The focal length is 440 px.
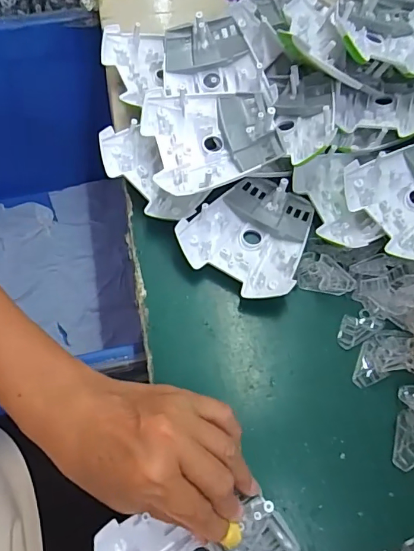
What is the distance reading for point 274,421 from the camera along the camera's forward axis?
32.6 cm

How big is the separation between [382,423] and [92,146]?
0.657m

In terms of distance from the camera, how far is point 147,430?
0.787ft

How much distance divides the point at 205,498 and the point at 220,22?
0.397 metres

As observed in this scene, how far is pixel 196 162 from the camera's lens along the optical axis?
374 millimetres

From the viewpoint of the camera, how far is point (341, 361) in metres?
0.345

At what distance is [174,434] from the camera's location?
0.240m

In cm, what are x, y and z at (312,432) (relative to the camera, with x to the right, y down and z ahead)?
(7.7, 11.5, 32.3)

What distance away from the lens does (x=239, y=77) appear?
1.348ft

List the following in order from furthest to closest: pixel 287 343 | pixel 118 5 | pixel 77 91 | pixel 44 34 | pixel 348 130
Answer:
pixel 77 91 → pixel 44 34 → pixel 118 5 → pixel 348 130 → pixel 287 343

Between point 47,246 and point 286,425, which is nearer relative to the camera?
point 286,425

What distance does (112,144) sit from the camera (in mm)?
380

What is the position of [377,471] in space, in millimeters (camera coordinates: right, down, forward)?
(120, 138, 311)

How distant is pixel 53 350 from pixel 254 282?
16.2 cm

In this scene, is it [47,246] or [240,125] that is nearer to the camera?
[240,125]

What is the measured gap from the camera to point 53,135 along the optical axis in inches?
29.46

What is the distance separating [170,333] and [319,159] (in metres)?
0.204

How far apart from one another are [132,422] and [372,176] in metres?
0.280

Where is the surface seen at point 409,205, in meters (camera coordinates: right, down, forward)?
(0.172, -0.059, 0.375)

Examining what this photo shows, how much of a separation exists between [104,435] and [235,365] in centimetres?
12.5

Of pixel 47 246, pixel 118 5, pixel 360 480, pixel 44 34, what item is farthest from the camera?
pixel 47 246

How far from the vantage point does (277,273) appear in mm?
360

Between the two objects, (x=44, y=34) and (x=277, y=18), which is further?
(x=44, y=34)
